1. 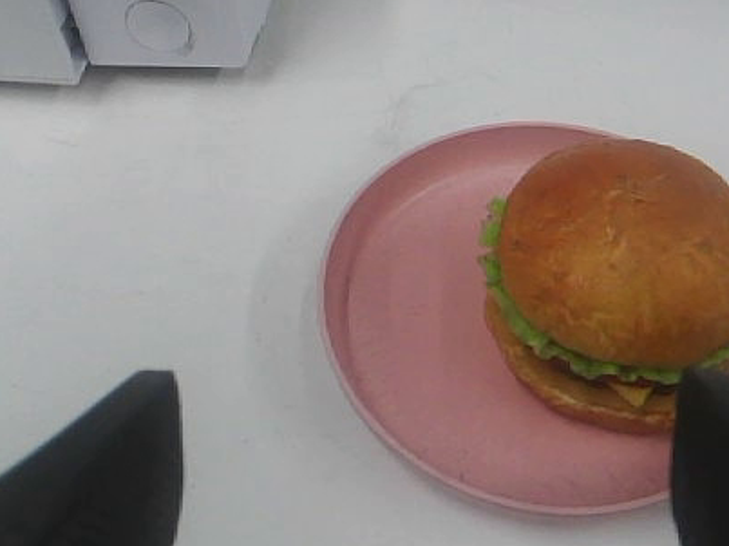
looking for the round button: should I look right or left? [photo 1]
left
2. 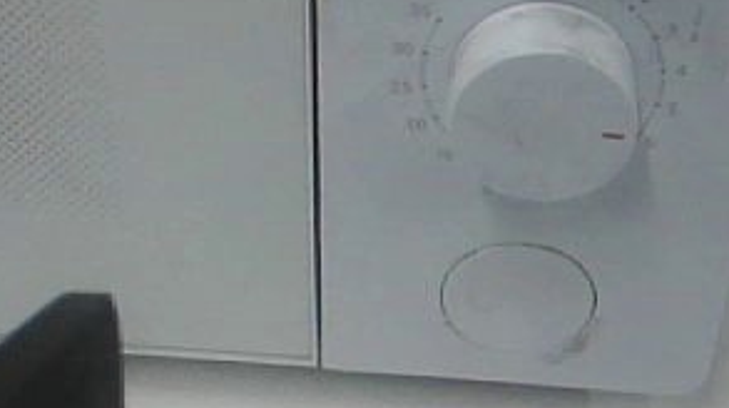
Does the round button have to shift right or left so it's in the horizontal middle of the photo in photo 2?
left
